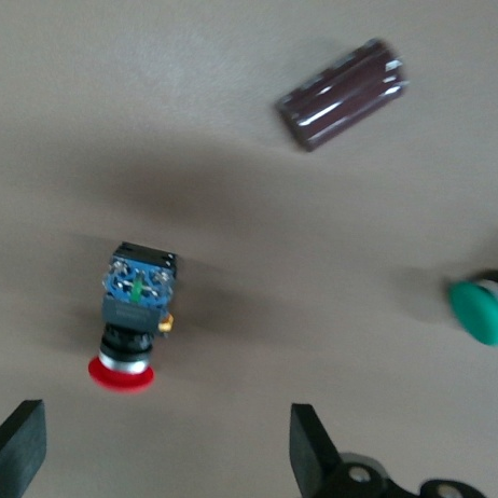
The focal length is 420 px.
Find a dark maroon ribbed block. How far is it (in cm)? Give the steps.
Pixel: (362, 81)
Opposite edges: (328, 67), (360, 119)
Size in pixels = sqrt((360 - 328)**2 + (119 - 67)**2) = 61 px
Real size ~ 2.8 cm
Depth = focal length * real size / size in pixels = 420 * 2.8 / 61 = 19.3 cm
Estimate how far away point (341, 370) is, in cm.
26.0
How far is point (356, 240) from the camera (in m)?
0.234
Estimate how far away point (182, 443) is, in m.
0.279
